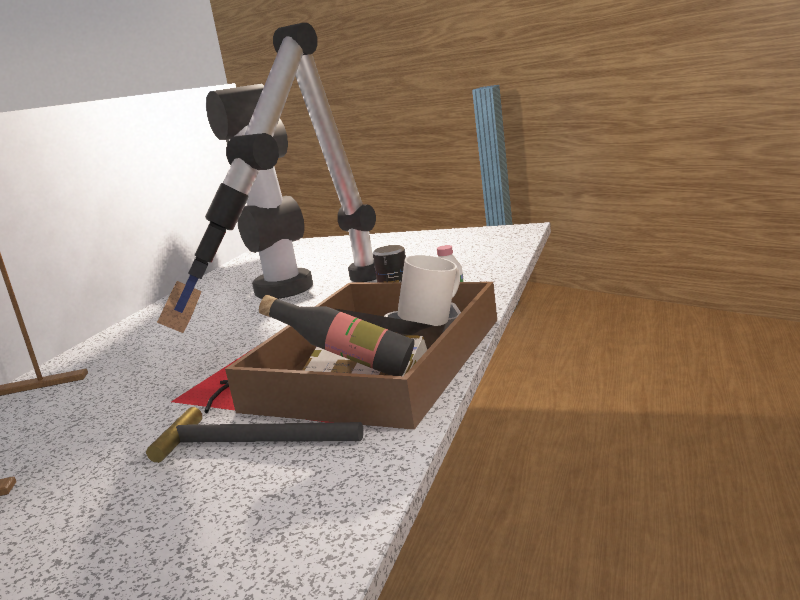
Is the mug at x=427, y=289 set back farther from the camera than the hammer at x=247, y=433? Answer yes or no.
Answer:
yes
How far away does point x=446, y=264 sit from the point where this was shot? I need it in cm. Round it.
Answer:
116
What depth does the camera see point x=527, y=4 at? I need it in cm. Round it.
Answer:
344
How much distance separates the camera from the plate at x=389, y=322? I need it in cm. Round it.
Answer:
105
Next, the distance between the box at x=174, y=315 and the mug at x=427, y=289. I need it in cm. Round it.
Answer:
44
Need to know the nearer one: the box at x=174, y=315 or point x=163, y=440.
Answer:
point x=163, y=440
the depth at point x=417, y=348? I need it in cm. Round it.
Answer:
104
